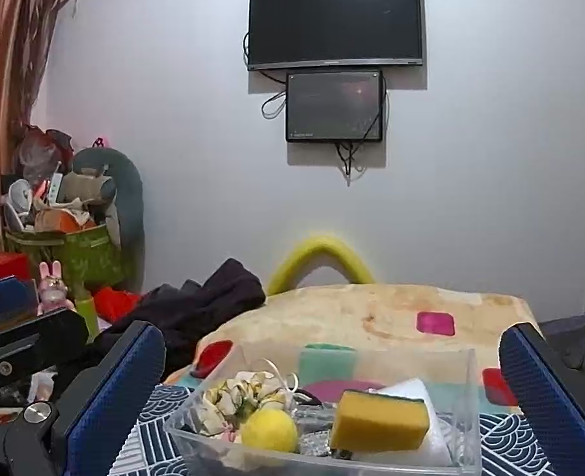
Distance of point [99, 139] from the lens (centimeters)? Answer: 191 centimeters
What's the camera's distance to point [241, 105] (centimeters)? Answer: 169 centimeters
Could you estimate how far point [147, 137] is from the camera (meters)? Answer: 1.84 meters
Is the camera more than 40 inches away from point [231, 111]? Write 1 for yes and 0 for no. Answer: 1
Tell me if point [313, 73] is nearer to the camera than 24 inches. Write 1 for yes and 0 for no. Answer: 0
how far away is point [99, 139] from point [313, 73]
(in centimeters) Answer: 118 centimeters
